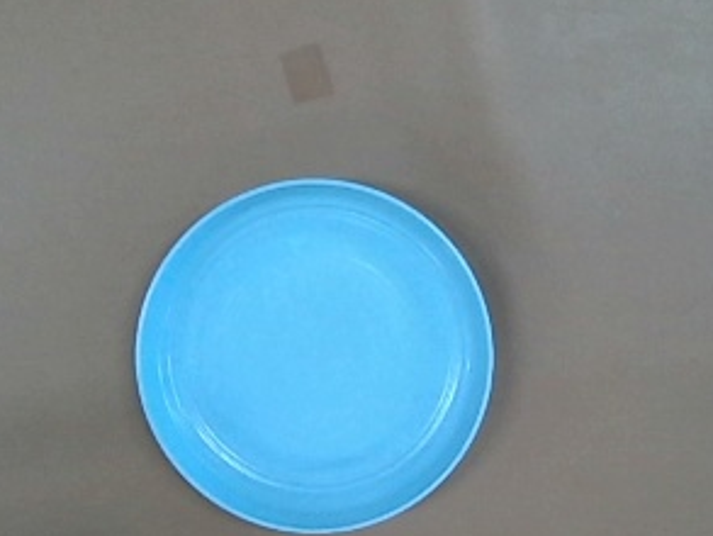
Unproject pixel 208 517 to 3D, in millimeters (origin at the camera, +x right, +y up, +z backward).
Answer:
(-88, -147, -552)

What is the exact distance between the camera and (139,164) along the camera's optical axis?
1.764ft

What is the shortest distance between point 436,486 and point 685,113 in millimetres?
252

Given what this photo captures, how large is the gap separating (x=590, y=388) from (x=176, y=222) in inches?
10.12

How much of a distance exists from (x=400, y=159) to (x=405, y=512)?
20.6 cm

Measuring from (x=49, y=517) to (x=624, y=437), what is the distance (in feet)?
1.12

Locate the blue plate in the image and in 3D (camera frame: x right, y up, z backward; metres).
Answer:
(312, 356), at (-0.025, -0.051, -0.540)

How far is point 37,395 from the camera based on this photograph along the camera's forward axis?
54.7 cm

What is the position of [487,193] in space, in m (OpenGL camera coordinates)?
(0.074, 0.042, -0.539)

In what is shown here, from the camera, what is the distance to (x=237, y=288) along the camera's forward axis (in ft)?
1.76

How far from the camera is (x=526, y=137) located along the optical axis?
1.762ft

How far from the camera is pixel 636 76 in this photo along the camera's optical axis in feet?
1.76

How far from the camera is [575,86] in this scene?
535 mm

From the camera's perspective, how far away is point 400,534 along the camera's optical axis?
0.55 m

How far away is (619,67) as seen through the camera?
21.05 inches
